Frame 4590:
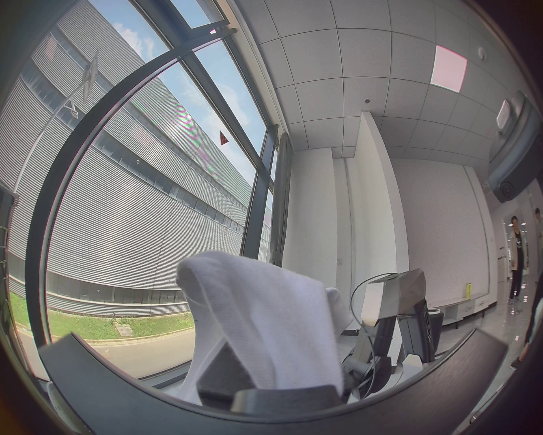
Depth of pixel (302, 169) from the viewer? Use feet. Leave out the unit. 7.9
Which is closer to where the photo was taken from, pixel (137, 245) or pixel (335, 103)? pixel (137, 245)
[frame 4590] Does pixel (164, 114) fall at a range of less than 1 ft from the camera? no
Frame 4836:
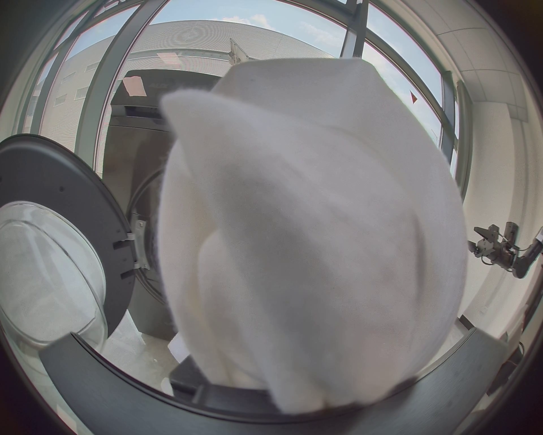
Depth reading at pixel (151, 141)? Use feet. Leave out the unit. 0.7
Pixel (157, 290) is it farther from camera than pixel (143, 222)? yes
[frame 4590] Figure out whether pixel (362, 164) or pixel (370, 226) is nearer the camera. pixel (370, 226)
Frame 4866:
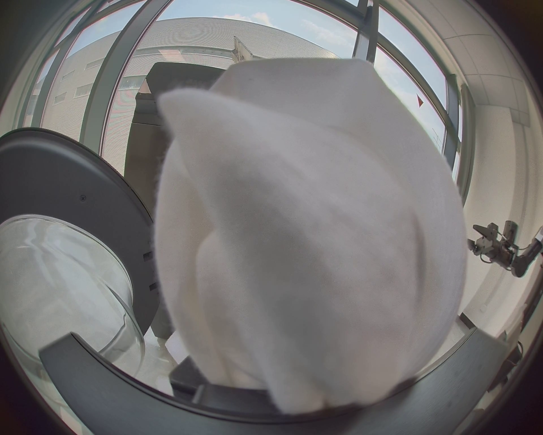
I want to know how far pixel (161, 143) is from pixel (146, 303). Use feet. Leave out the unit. 1.0
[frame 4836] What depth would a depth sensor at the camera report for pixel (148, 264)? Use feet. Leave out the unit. 0.9
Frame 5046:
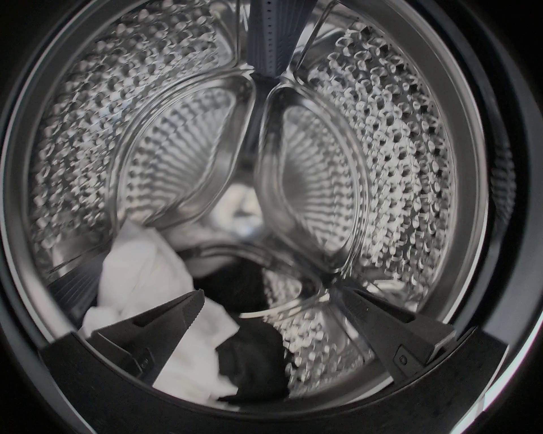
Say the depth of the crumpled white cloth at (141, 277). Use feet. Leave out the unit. 0.5
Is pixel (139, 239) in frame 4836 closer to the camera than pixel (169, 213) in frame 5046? no
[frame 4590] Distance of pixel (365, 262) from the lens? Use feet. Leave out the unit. 5.7
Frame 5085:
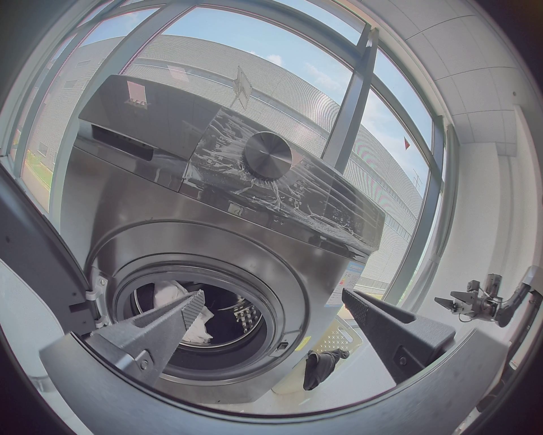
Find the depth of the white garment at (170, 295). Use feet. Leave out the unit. 1.3
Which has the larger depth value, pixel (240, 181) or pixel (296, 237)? pixel (296, 237)
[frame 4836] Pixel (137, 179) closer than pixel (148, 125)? no
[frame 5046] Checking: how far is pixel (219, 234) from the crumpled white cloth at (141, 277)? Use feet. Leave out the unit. 0.4
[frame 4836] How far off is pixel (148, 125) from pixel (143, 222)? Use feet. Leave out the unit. 0.6
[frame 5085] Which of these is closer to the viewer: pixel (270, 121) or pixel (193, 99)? pixel (193, 99)
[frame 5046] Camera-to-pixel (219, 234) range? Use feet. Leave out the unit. 0.8
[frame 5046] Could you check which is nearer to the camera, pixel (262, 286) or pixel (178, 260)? pixel (178, 260)
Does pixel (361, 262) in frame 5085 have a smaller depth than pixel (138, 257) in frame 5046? no
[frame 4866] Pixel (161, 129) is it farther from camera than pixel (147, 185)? no
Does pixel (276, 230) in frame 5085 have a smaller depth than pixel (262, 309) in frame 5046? yes
